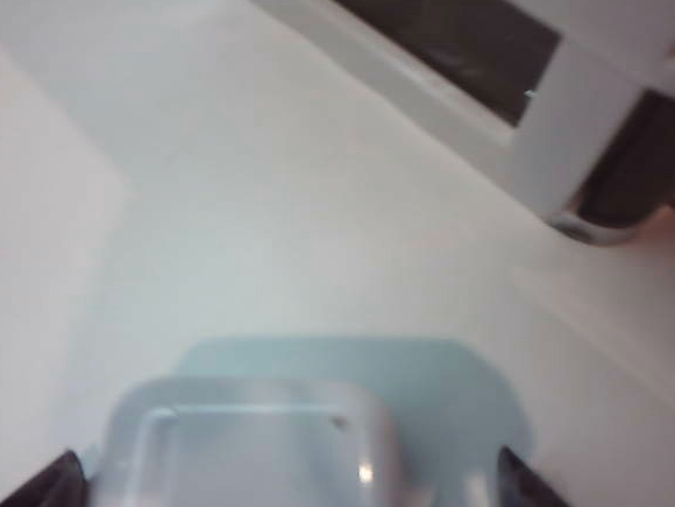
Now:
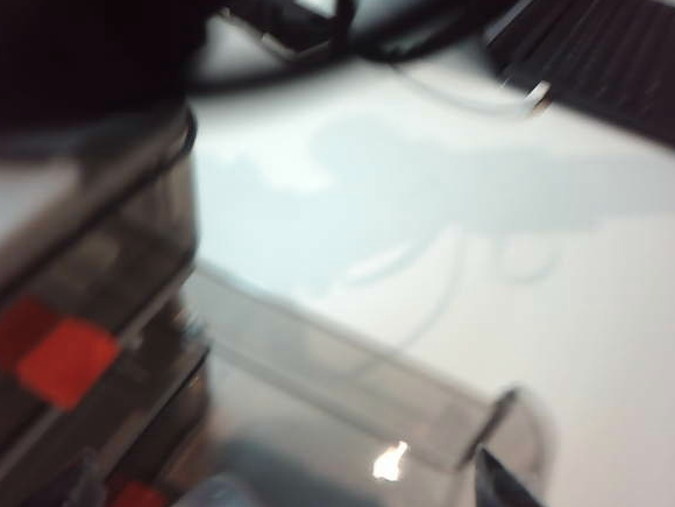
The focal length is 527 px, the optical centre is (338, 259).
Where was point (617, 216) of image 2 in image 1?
out of view
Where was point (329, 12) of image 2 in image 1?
out of view
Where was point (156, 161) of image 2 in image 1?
moved
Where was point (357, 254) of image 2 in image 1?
out of view
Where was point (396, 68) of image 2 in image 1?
out of view
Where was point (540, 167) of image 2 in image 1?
out of view
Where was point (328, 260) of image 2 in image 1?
out of view
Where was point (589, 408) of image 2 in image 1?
out of view
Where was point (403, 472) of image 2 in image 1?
out of view
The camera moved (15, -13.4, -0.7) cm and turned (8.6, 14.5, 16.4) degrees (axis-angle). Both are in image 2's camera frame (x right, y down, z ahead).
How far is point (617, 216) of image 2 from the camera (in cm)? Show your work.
In image 1: out of view, so can't triangulate
Estimated depth ≈ 35.9 cm
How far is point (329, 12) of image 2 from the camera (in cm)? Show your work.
In image 1: out of view, so can't triangulate
Estimated depth ≈ 51.6 cm
